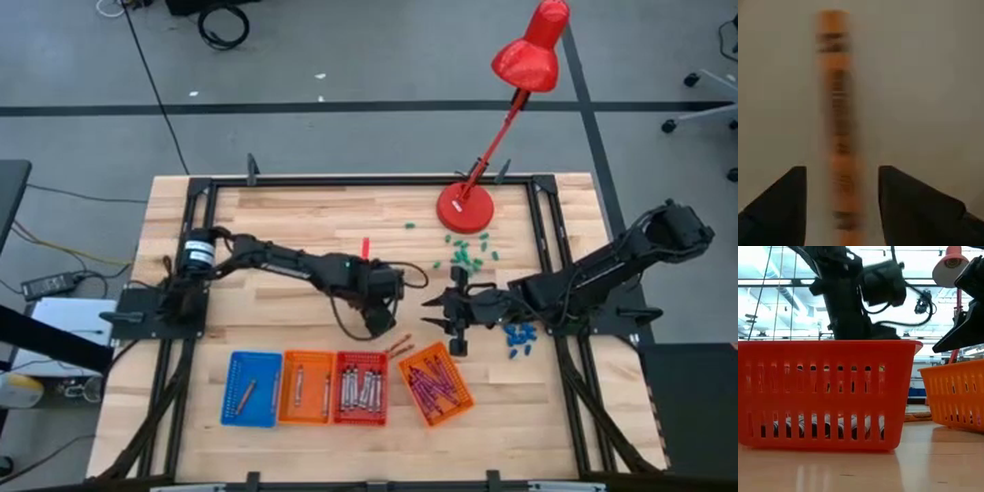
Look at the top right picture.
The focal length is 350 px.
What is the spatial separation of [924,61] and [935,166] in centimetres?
3.9

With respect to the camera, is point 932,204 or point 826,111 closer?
point 932,204

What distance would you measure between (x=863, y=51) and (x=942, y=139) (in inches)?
1.73

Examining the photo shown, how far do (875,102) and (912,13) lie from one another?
1.39 inches

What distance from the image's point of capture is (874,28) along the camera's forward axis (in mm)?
129

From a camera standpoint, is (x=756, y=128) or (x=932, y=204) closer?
(x=932, y=204)

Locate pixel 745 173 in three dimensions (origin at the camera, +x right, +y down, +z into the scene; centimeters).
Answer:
(-4.3, 1.9, 12.5)

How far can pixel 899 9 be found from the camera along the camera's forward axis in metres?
0.130

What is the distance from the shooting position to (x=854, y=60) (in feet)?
0.422

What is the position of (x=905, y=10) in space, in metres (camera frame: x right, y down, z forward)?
(0.016, -0.041, 0.131)

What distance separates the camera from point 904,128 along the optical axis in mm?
132

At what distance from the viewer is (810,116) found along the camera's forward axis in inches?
5.00

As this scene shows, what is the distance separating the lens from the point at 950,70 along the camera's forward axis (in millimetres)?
134

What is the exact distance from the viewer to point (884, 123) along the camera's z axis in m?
0.131

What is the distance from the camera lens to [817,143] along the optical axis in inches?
5.03

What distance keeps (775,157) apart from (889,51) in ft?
0.188

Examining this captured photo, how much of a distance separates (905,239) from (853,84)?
0.202 feet

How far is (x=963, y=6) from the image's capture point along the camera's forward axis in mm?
134

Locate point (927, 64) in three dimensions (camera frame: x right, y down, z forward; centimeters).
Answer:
(2.4, -2.1, 13.3)

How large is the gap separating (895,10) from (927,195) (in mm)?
74
